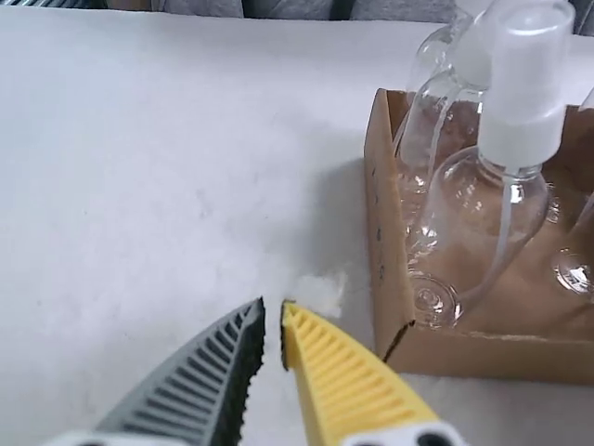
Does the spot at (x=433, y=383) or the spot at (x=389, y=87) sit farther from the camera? The spot at (x=389, y=87).
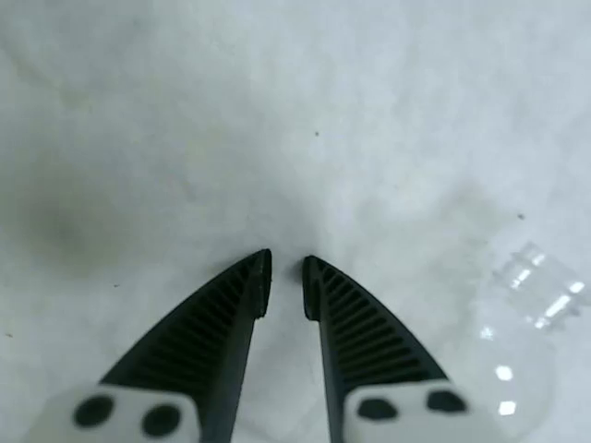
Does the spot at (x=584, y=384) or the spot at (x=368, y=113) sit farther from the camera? The spot at (x=584, y=384).
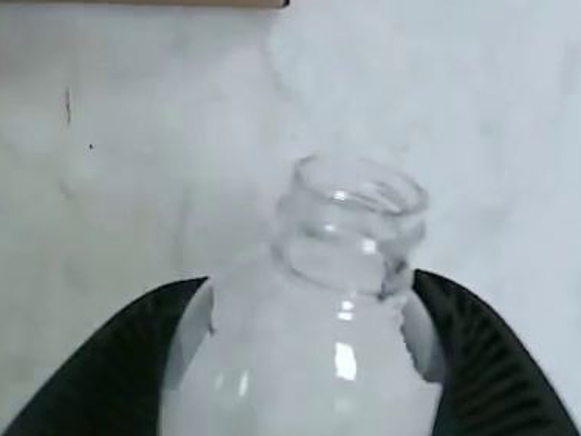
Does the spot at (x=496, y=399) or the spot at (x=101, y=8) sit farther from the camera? The spot at (x=101, y=8).
